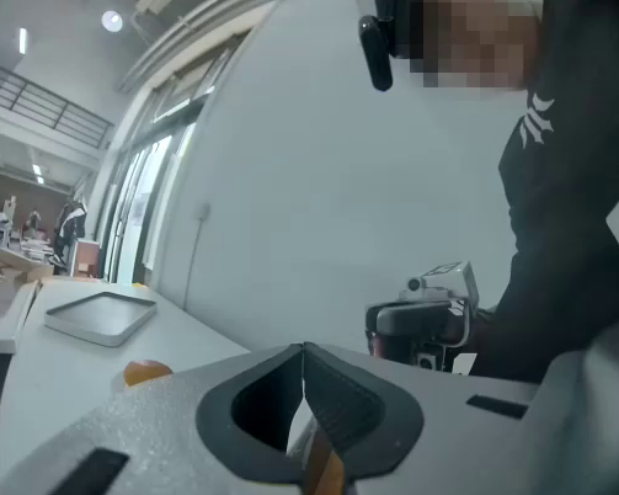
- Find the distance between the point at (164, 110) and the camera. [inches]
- 85.0 inches.
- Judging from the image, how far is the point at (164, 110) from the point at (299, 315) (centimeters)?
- 379.6 centimeters.
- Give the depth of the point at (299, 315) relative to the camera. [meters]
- 0.645 meters.
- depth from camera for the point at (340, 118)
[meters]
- 0.724 meters.
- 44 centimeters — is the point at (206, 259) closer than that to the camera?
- No.
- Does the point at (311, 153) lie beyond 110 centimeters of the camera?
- No.
